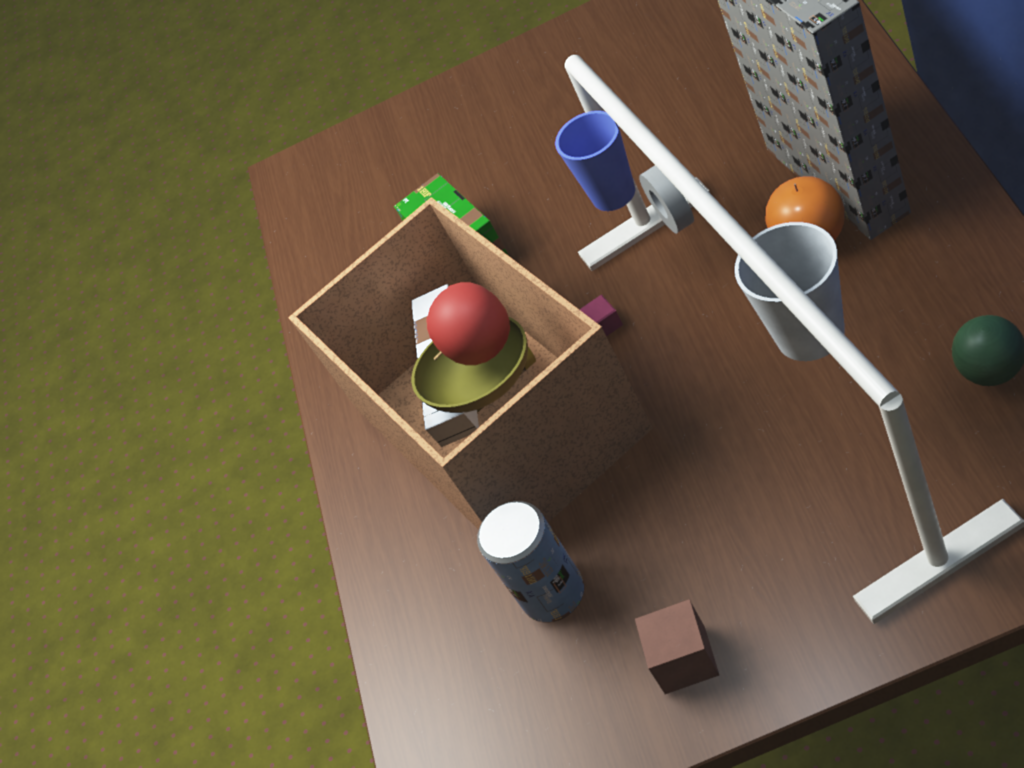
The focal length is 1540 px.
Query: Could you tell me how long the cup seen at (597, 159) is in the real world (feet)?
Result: 0.3
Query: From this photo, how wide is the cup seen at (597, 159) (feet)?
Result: 0.2
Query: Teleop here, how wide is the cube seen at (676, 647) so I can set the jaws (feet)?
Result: 0.2
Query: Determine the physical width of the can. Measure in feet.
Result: 0.2
